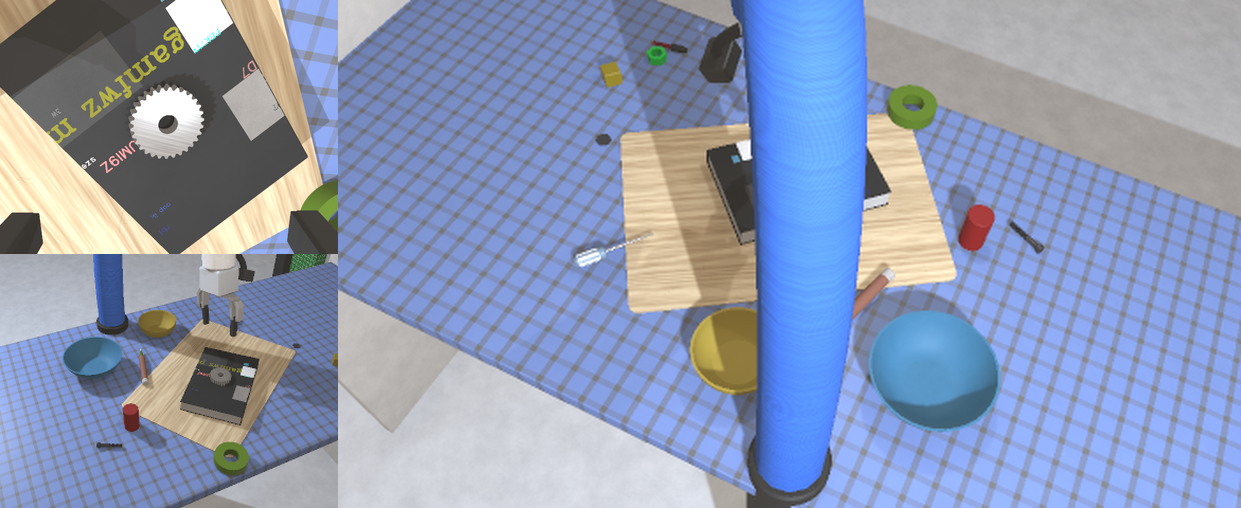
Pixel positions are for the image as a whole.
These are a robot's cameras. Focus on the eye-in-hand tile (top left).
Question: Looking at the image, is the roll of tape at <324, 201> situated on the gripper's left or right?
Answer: right

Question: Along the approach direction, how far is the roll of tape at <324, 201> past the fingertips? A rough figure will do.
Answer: 180 mm

